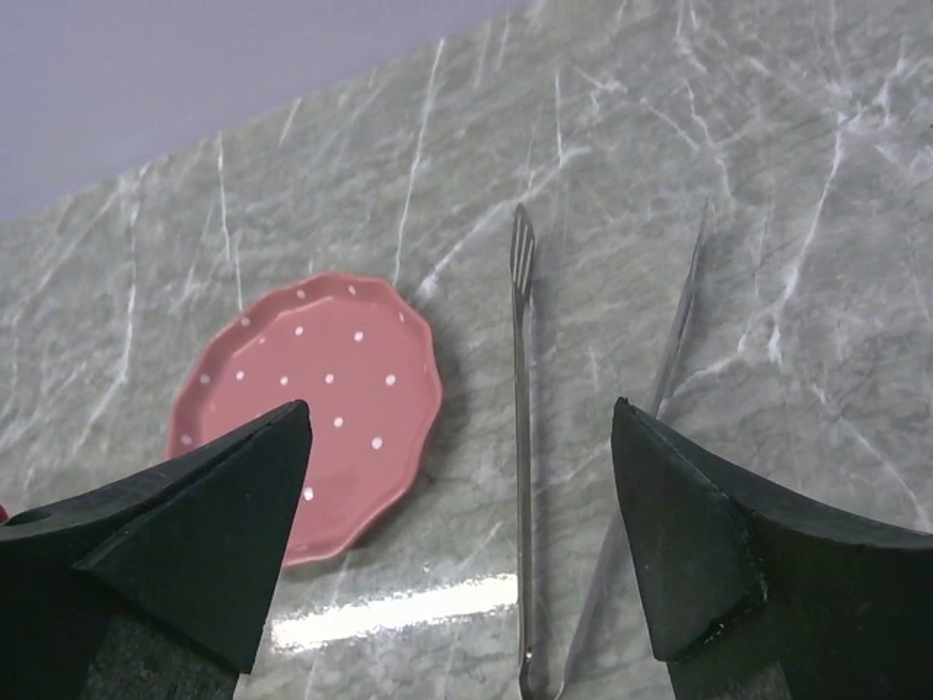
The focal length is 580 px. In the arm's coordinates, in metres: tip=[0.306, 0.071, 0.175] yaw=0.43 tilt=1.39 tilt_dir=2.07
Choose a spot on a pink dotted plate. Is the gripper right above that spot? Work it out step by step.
Pink dotted plate: pixel (336, 341)
Spot straight below the gripper: (584, 537)
Gap right in the picture ≈ -0.154 m
Gap up in the picture ≈ 0.132 m
Picture right, in the arm's axes = (cos(yaw), sin(yaw)) = (cos(0.43), sin(0.43)) = (0.909, 0.417)
Picture up, in the arm's axes = (-sin(yaw), cos(yaw)) = (-0.417, 0.909)
Move = gap right × picture right + gap up × picture up = -0.154 × (0.909, 0.417) + 0.132 × (-0.417, 0.909) = (-0.195, 0.056) m
New position = tip + move = (0.306, 0.071) + (-0.195, 0.056) = (0.111, 0.127) m
Distance to move = √((-0.195)² + 0.056²) = 0.203 m
Lined up (within 0.02 m)? 0.203 ≥ 0.02, so no
